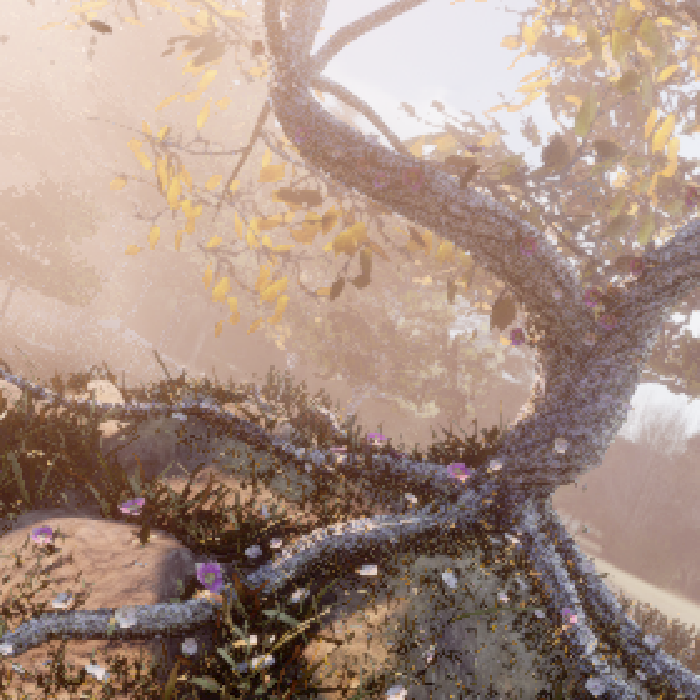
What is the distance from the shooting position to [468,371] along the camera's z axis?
4819 centimetres

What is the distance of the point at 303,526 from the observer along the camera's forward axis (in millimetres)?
11851

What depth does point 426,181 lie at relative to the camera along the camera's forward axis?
46.9 feet

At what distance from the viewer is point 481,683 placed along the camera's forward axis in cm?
966

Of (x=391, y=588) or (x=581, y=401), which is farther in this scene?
(x=581, y=401)

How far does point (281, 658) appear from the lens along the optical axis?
902 cm

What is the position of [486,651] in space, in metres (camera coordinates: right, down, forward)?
(1.81, 3.98, 10.06)

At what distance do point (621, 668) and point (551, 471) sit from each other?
347cm

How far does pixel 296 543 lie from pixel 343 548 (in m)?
0.69

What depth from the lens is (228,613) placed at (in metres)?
8.88

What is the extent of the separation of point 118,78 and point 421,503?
5397cm

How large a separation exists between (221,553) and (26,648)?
3190mm

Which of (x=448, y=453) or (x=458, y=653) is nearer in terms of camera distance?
(x=458, y=653)

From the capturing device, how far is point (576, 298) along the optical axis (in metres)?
14.3

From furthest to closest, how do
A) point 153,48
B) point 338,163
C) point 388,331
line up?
point 153,48 > point 388,331 > point 338,163

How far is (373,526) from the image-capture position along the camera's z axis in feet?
37.9

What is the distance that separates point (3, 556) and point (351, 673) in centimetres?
432

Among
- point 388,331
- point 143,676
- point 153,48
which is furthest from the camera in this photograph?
point 153,48

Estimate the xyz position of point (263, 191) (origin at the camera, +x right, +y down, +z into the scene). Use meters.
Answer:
(-5.83, -10.97, 59.03)

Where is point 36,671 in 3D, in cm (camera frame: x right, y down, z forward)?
(-300, 315, 780)

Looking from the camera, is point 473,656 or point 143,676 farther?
point 473,656

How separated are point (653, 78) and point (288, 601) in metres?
40.8

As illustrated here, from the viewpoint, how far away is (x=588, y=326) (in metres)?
14.3
